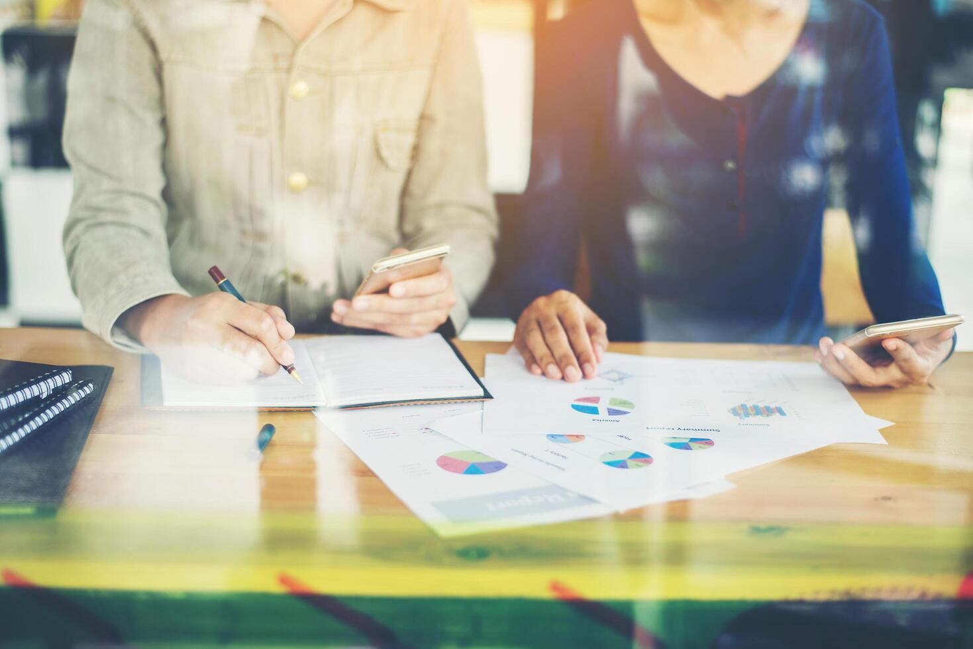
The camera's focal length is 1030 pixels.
Okay, and how long is the gold smartphone near column 900, row 332?
[a] 24.0 cm [b] 12.6 cm
=> [b]
Let me know the length of the open notebook near column 332, row 377.
[a] 33.0 cm [b] 59.5 cm
=> [a]
Report the depth value at the gold smartphone near column 900, row 332.
[a] 175.3 cm [b] 62.5 cm [c] 104.7 cm
=> [c]
What distance separates the pencil near column 236, row 294 from the gold smartphone near column 900, row 332?
[a] 125.8 cm [b] 68.8 cm
=> [b]
